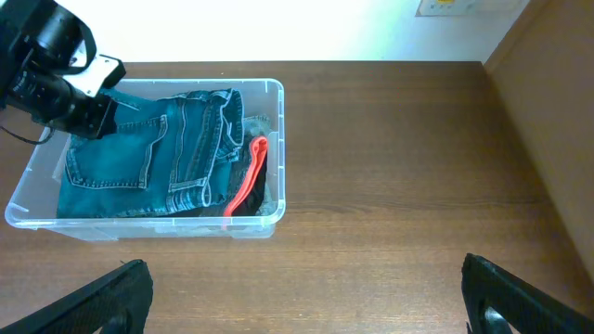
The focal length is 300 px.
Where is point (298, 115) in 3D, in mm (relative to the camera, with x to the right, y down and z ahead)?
(9, -116, 691)

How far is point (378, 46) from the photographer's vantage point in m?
0.76

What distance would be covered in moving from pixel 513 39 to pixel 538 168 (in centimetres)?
33.1

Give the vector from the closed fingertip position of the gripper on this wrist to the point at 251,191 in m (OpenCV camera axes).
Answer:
(-0.072, 0.008, 0.410)

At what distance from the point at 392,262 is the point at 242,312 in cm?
26.7

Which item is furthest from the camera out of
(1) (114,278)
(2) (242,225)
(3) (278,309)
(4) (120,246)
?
(4) (120,246)

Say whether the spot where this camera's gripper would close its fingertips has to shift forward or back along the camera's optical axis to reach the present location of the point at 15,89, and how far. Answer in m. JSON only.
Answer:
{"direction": "forward", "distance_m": 0.230}

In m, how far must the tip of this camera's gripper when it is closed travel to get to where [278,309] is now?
0.43

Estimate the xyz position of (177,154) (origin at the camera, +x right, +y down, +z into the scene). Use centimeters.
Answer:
(-19.2, -1.9, 49.6)

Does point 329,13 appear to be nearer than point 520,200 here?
No

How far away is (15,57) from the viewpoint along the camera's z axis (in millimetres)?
319

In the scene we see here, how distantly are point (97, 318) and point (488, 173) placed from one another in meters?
0.72

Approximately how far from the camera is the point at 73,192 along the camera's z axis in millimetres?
466

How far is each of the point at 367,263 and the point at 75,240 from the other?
51.4 cm

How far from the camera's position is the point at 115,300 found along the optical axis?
0.234ft

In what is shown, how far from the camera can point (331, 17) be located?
689 millimetres

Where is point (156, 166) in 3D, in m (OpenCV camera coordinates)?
(-0.221, 0.001, 0.481)

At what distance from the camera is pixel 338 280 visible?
50.8cm

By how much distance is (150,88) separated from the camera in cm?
55.0

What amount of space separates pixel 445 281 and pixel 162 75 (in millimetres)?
758

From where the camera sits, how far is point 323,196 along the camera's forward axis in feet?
1.93

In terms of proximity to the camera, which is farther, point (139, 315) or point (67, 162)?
point (67, 162)

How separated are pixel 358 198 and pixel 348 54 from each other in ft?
1.32

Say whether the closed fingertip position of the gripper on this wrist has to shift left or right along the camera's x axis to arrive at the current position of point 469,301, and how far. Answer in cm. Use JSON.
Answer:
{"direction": "right", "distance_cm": 4.8}

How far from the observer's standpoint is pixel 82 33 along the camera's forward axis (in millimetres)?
377

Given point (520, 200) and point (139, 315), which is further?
point (520, 200)

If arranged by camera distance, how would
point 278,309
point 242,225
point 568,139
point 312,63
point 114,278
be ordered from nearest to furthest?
point 114,278, point 242,225, point 278,309, point 568,139, point 312,63
